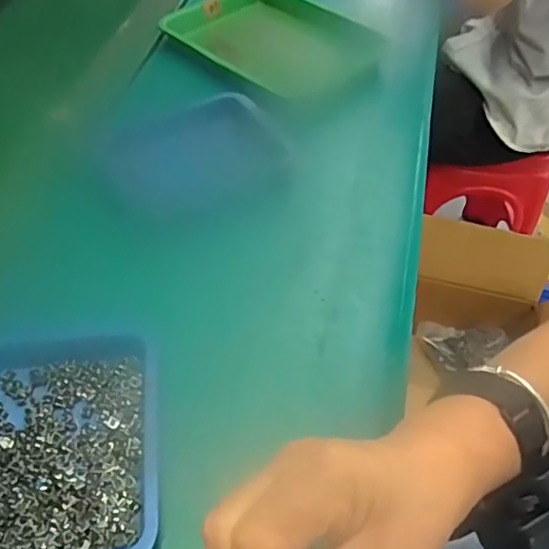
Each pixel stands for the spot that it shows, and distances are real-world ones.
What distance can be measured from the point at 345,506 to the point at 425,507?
37 mm

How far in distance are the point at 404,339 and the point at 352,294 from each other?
2.06 inches

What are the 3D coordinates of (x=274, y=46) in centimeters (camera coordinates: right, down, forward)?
(0.0, -25.8, 65.3)

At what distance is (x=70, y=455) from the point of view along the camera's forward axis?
0.320 meters

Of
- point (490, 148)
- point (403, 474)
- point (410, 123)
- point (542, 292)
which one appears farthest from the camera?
point (542, 292)

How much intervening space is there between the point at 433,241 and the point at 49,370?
87.3 centimetres

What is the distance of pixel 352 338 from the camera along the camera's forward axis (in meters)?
0.388

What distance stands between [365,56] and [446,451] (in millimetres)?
481

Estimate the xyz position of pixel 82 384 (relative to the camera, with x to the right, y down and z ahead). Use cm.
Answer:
(-12.4, 7.1, 35.2)

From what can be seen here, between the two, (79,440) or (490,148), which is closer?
(79,440)

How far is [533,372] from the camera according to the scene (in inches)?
11.92

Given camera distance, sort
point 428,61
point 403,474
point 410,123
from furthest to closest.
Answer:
point 428,61
point 410,123
point 403,474

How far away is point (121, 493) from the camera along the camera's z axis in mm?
307

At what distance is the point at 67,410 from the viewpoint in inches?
13.37

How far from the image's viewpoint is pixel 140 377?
358 mm

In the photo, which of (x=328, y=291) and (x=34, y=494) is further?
(x=328, y=291)

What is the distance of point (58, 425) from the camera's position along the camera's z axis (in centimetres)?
33.3

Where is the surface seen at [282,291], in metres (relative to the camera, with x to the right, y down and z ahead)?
(0.006, 0.013, 0.420)

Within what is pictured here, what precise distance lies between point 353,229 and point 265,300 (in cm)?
10.2

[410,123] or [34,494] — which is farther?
[410,123]

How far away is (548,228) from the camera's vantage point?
5.314 ft

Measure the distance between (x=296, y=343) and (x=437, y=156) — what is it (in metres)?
0.757

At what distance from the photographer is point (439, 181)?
111.4 centimetres
